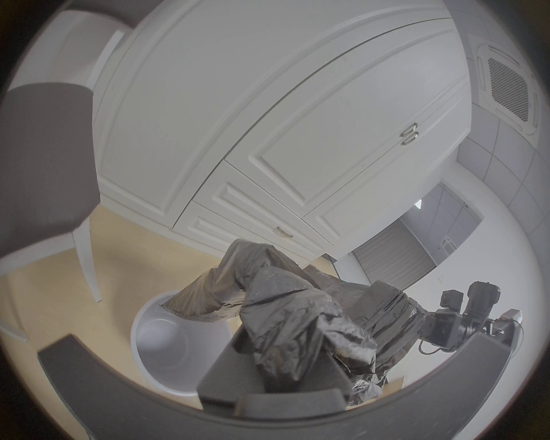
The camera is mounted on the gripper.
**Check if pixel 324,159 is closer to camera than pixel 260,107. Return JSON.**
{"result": false}

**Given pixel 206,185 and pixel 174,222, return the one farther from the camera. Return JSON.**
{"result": "pixel 174,222"}

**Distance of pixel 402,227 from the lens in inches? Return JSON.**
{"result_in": 194.4}

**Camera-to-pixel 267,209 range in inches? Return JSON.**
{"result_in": 22.3}

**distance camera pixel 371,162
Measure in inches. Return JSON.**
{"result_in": 19.7}

